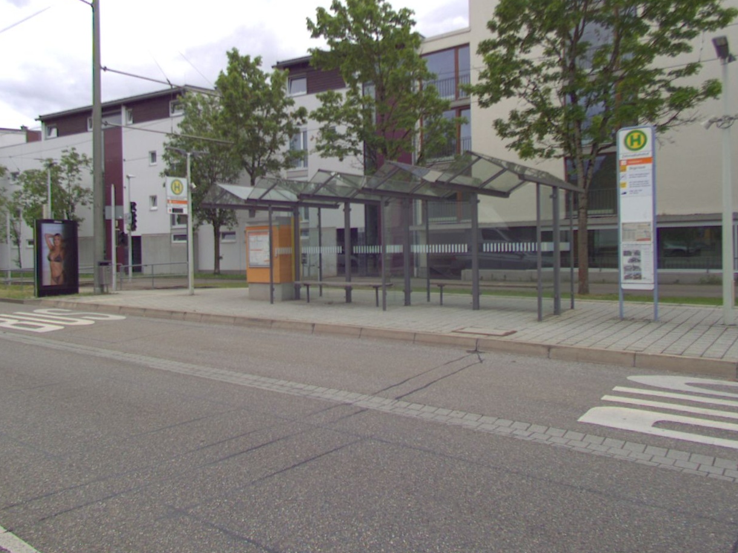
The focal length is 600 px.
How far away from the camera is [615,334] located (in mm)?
9233

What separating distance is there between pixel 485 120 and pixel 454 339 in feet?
63.8

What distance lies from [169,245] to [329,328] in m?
27.5

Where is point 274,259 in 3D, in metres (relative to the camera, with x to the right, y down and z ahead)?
(-2.25, -0.38, 14.09)

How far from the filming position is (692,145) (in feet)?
74.3

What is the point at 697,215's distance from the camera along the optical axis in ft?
70.5

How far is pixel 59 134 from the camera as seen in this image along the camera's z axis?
128ft

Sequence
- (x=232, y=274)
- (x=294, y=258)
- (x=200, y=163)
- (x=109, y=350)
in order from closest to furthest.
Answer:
(x=109, y=350)
(x=294, y=258)
(x=200, y=163)
(x=232, y=274)

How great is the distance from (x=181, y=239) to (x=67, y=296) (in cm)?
1738

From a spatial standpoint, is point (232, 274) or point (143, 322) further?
point (232, 274)

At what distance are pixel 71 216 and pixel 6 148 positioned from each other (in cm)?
1230

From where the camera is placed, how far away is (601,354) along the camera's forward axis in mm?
8020

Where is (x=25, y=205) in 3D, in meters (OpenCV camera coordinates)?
(-21.27, -4.24, 34.77)

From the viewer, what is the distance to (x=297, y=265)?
14.3m

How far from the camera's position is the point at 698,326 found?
9.67 metres

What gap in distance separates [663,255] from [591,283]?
12.6m

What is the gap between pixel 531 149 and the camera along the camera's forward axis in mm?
20699

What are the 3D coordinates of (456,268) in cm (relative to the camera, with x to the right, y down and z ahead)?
(446, -40, 3242)

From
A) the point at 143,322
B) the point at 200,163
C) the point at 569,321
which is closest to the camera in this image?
the point at 569,321

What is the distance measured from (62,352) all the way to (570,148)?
17229mm

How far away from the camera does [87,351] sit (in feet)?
30.8

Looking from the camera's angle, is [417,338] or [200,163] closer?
[417,338]

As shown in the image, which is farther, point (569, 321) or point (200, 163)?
point (200, 163)
